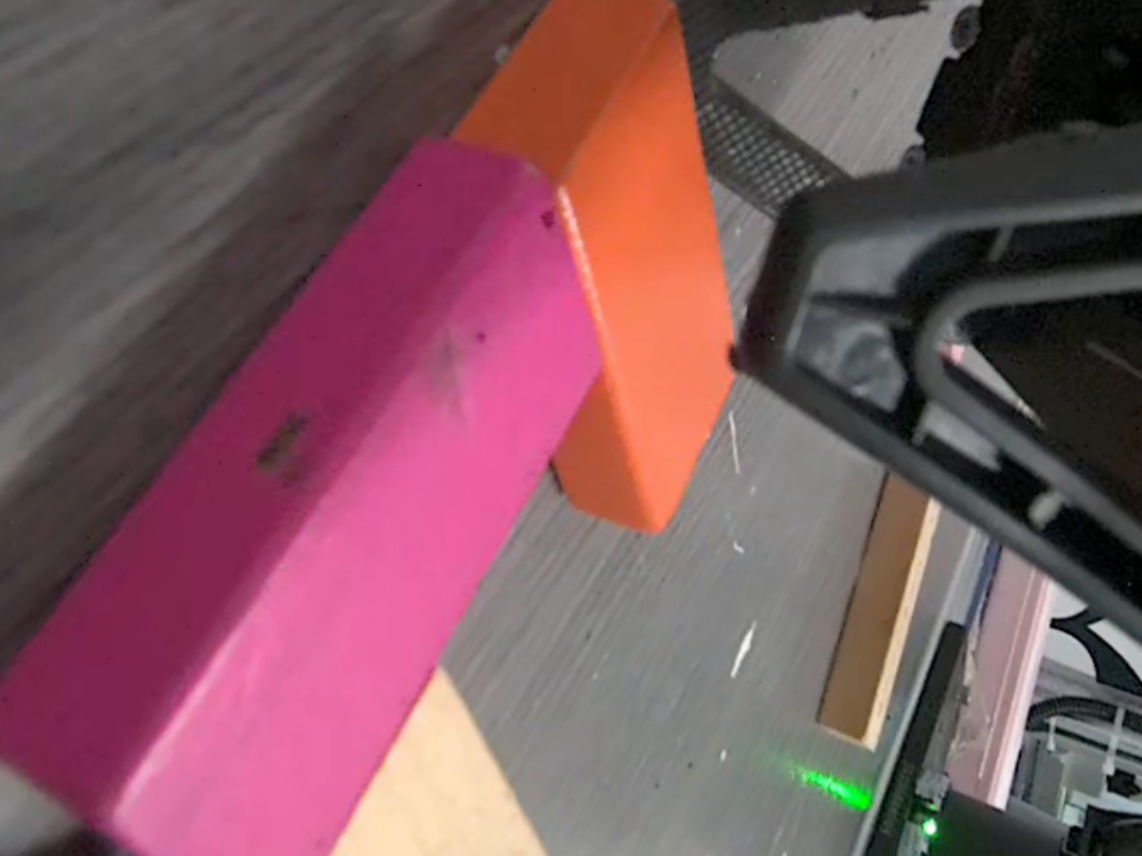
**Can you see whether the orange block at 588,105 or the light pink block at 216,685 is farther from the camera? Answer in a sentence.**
The orange block lies farther out.

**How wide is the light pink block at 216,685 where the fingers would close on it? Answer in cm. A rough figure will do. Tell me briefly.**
About 3 cm, judging by the image.

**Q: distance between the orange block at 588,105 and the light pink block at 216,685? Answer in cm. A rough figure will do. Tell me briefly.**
roughly 6 cm

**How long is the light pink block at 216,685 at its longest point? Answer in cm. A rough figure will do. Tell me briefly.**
About 6 cm, I think.

